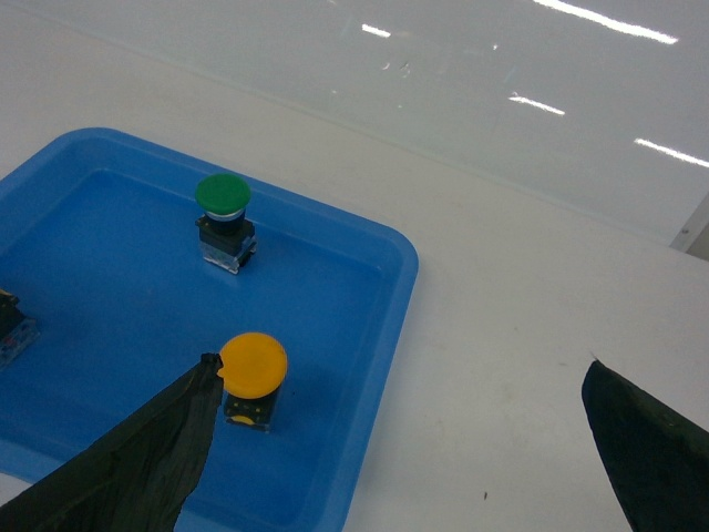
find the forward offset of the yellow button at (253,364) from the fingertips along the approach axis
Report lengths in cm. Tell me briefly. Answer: That'd be 10.6 cm.
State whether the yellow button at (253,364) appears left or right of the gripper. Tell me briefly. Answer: My answer: left.
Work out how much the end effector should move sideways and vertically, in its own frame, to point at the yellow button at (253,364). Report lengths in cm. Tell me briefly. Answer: The gripper should go 6.9 cm left and 8.9 cm down.
